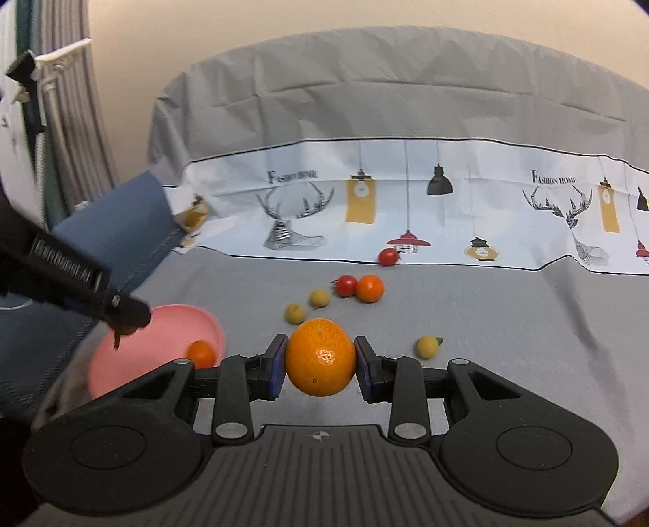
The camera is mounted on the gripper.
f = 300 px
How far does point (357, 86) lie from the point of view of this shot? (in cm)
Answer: 54.5 cm
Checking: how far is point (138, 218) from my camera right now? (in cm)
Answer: 50.8 cm
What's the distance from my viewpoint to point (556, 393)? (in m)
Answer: 0.240 m
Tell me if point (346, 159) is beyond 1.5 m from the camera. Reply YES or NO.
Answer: NO
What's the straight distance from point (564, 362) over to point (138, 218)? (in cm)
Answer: 72.4 cm
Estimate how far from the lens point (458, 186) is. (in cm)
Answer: 56.4 cm
